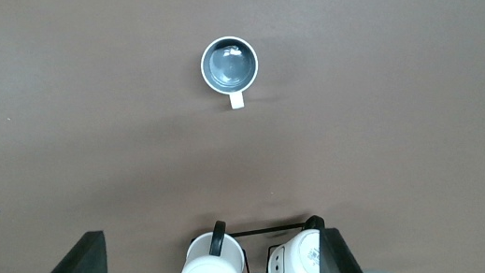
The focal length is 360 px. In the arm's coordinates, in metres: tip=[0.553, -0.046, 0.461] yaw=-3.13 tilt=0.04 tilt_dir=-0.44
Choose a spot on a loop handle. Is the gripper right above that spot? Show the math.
Loop handle: at (236, 101)
Where the gripper would land: (237, 113)
Gap right in the image ≈ 0.000 m
Gap up in the image ≈ 0.025 m
Image right, in the arm's axes = (cos(yaw), sin(yaw)) = (cos(-3.13), sin(-3.13)) = (-1.000, -0.012)
Image up, in the arm's axes = (-sin(yaw), cos(yaw)) = (0.012, -1.000)
Move = gap right × image right + gap up × image up = 0.000 × (-1.000, -0.012) + 0.025 × (0.012, -1.000) = (0.000, -0.025) m
Goal = tip + move = (0.553, -0.046) + (0.000, -0.025) = (0.553, -0.071) m
Distance to move = √(0.000² + (-0.025)²) = 0.025 m
Lined up (within 0.02 m)? 0.025 ≥ 0.02, so no
